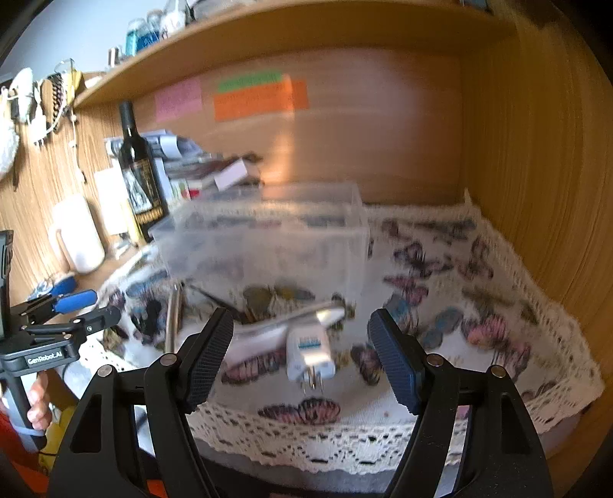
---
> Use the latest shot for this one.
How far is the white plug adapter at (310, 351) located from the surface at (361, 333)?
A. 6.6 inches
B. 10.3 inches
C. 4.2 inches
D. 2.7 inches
D
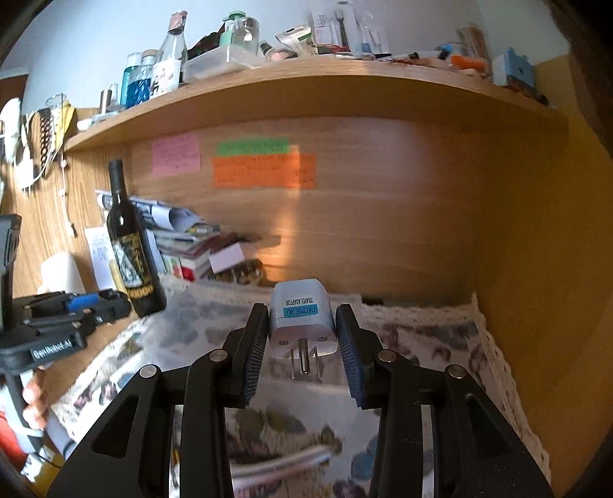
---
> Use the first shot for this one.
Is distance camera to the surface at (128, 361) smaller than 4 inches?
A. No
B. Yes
A
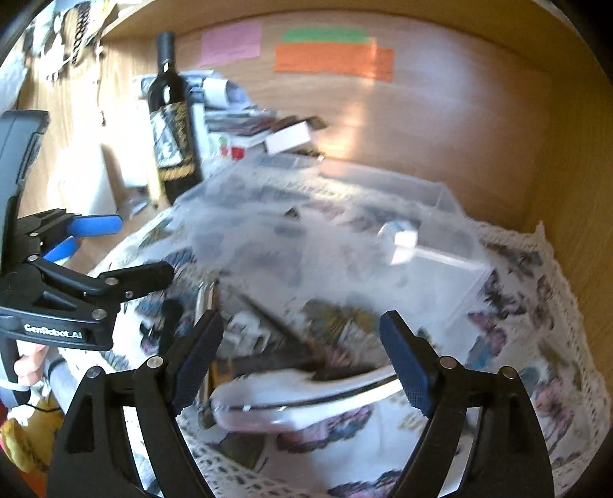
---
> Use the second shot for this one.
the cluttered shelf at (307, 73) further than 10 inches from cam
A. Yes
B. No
B
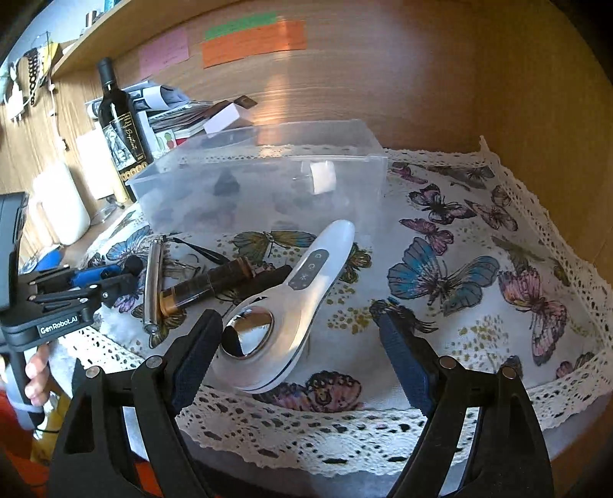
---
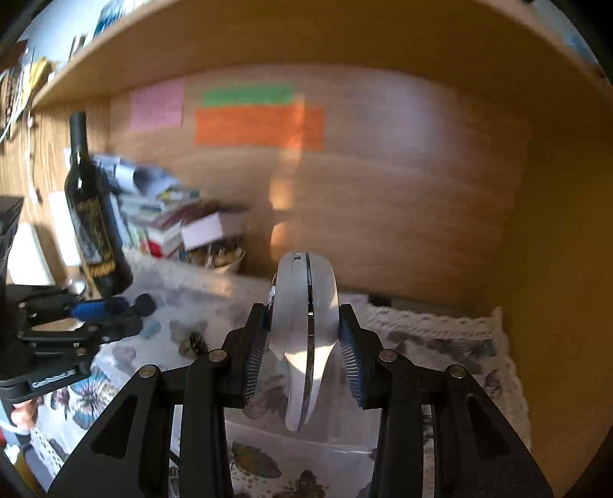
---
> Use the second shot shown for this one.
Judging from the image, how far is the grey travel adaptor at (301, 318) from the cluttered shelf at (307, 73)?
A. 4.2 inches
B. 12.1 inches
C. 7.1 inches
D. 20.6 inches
C
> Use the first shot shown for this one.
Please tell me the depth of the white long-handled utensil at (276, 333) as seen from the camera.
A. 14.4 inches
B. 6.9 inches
B
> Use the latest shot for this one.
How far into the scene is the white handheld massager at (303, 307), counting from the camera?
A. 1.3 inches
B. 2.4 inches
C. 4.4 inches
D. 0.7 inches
C
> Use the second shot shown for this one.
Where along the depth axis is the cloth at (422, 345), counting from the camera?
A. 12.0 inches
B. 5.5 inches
A
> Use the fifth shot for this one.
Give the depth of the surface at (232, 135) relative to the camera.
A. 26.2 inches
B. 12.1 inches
B
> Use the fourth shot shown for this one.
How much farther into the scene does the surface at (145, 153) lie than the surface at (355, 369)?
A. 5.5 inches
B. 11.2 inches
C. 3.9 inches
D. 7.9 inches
D
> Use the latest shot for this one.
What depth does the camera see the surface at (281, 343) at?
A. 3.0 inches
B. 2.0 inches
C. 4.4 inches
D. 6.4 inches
C
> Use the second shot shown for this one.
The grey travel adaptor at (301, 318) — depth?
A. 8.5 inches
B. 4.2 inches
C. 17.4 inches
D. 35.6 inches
B
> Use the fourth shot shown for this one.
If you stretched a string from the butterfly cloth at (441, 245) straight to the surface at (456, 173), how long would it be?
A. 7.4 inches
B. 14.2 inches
A
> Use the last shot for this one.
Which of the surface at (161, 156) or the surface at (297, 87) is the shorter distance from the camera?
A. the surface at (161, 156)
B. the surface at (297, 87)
B
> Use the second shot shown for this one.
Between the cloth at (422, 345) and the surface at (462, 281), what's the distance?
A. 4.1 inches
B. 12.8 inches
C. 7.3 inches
C
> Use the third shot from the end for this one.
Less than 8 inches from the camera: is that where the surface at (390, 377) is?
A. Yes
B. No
A
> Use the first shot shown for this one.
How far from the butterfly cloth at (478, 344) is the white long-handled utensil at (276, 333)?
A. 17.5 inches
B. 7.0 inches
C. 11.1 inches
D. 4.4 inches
B
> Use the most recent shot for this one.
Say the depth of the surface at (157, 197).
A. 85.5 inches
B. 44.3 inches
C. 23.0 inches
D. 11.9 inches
D
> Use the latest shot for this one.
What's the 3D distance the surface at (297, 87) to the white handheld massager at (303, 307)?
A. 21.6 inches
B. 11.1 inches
B
